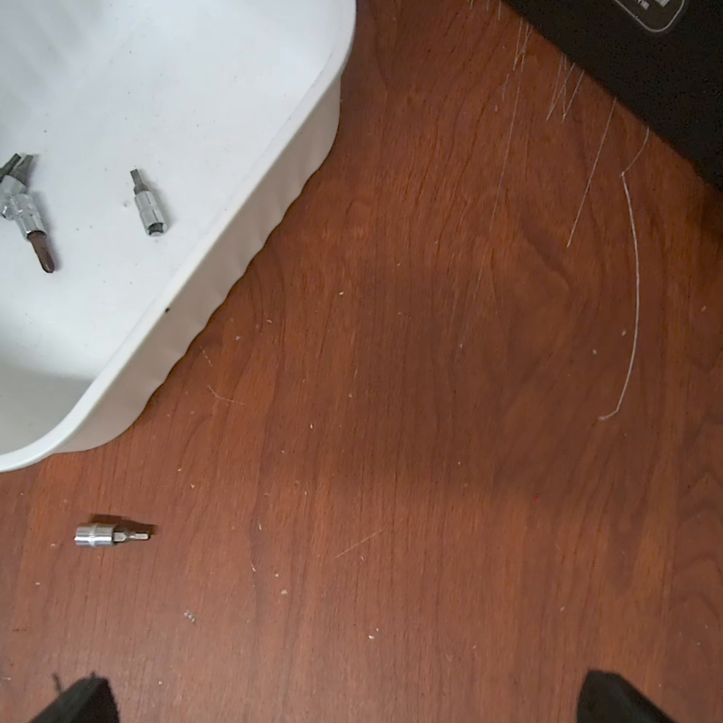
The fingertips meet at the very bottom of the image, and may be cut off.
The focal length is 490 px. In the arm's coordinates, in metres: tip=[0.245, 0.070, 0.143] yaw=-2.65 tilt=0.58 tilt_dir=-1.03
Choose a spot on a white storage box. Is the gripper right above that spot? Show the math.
White storage box: at (0, 362)
Where the gripper would land: (365, 581)
Offset right in the picture ≈ -0.180 m
Offset up in the picture ≈ 0.095 m
Picture right, in the arm's axes = (cos(yaw), sin(yaw)) = (cos(-2.65), sin(-2.65)) = (-0.882, -0.472)
Picture up, in the arm's axes = (-sin(yaw), cos(yaw)) = (0.472, -0.882)
Move = offset right · picture right + offset up · picture up = -0.180 · (-0.882, -0.472) + 0.095 · (0.472, -0.882) = (0.204, 0.001) m
Goal = tip + move = (0.245, 0.070) + (0.204, 0.001) = (0.449, 0.071) m
Length of the move = √(0.204² + 0.001²) = 0.204 m
Lined up (within 0.02 m)? 0.204 ≥ 0.02, so no
